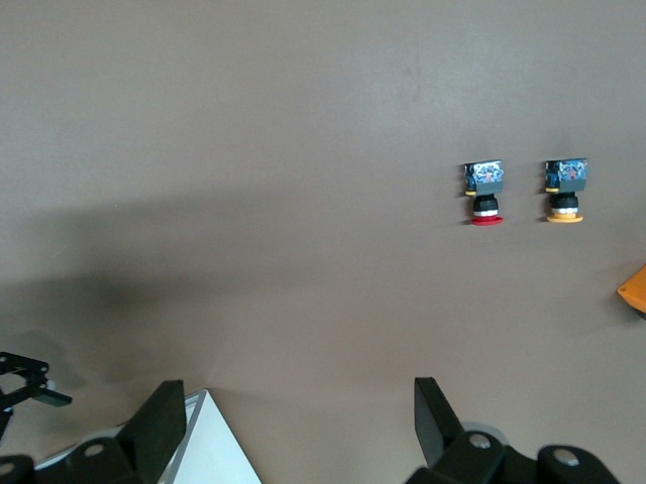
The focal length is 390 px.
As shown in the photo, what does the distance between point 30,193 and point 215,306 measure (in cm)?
25.9

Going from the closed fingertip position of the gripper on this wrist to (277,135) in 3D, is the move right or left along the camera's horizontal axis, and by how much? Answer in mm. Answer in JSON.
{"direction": "left", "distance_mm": 47}

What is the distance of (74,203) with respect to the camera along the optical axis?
47.2 centimetres

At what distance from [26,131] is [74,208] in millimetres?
98

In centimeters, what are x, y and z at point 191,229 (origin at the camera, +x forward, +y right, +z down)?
(48.7, -16.7, -1.8)

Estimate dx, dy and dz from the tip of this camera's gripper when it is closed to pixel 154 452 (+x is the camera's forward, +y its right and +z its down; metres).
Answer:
(-0.041, -0.043, 0.007)

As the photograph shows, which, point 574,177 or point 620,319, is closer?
point 574,177

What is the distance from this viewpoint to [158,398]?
132 mm

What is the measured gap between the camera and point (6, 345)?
0.511m

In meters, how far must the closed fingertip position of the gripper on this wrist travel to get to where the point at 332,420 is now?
0.454

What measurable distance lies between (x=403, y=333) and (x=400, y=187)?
0.202 metres

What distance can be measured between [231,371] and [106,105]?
0.370 meters

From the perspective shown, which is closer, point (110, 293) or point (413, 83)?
point (413, 83)

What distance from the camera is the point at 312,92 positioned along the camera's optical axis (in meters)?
0.454

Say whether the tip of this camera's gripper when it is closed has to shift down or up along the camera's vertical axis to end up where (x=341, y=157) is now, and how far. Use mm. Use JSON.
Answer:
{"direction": "up", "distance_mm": 164}

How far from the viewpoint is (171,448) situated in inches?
5.39

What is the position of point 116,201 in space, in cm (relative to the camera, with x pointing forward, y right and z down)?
(47.4, -25.5, -5.2)

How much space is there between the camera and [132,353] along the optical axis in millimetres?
524

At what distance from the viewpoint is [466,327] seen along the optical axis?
1.776 feet

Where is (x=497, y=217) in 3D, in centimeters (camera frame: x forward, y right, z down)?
(48.0, 21.2, -3.3)

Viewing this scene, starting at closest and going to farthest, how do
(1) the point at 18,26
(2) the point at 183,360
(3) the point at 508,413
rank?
(1) the point at 18,26 < (2) the point at 183,360 < (3) the point at 508,413

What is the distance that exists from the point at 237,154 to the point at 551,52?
39.0 cm

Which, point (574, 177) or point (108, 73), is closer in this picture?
point (108, 73)

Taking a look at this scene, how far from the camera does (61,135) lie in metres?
0.451

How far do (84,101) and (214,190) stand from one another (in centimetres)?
17.5

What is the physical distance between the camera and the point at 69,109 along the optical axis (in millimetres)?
445

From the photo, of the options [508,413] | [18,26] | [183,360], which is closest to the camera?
[18,26]
